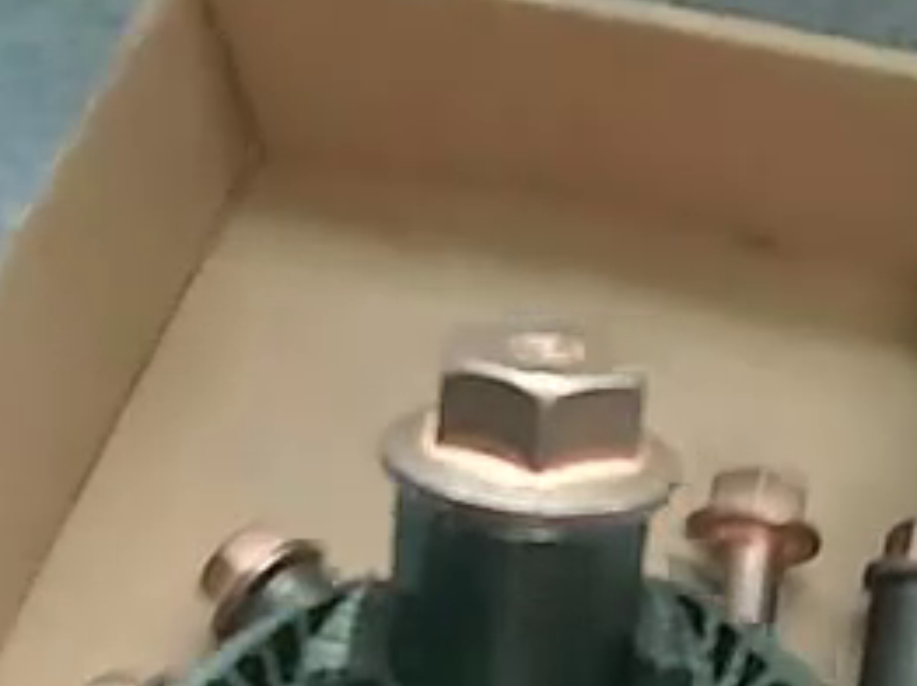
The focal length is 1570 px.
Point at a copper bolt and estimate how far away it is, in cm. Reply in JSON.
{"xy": [754, 533], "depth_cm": 22.9}
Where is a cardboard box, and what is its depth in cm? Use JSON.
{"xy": [862, 253], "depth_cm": 26.7}
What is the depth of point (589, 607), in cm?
11.0
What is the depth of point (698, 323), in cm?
26.8
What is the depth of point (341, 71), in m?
0.267
